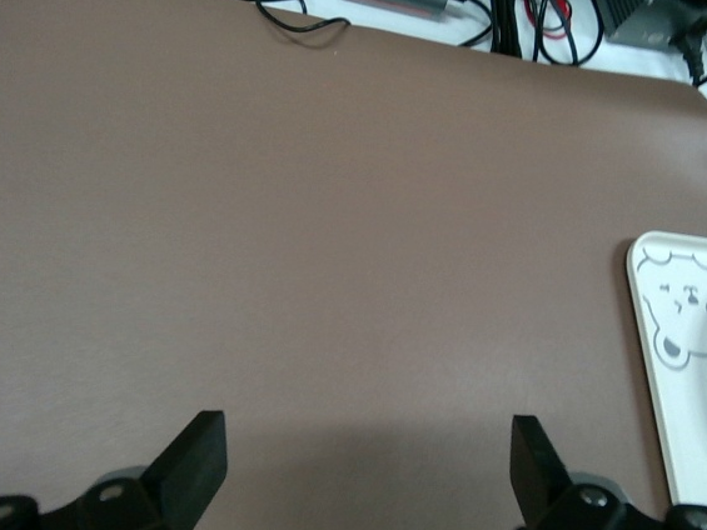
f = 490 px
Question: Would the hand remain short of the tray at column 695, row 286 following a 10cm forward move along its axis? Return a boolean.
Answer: True

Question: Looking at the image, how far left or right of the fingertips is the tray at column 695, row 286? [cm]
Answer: 26.2cm right, roughly.

